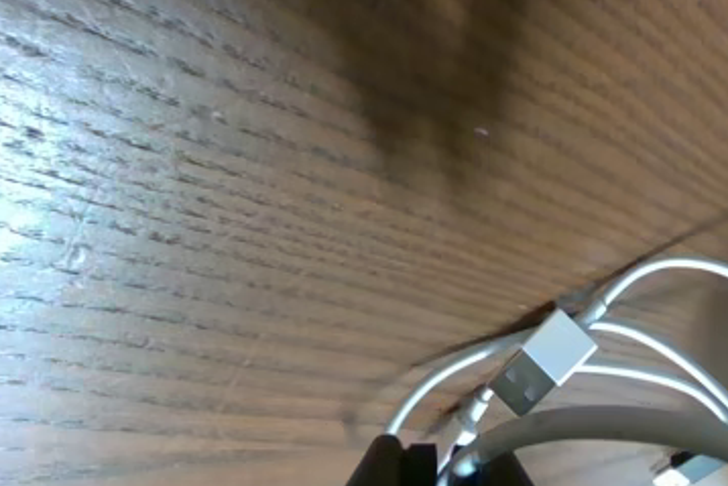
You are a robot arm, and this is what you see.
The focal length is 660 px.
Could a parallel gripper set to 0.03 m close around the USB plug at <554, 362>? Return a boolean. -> True
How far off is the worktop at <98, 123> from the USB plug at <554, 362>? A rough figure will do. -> 0.11 m
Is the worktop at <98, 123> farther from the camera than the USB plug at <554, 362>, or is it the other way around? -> I think the USB plug.
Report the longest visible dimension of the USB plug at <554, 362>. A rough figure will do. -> 0.03 m, roughly.
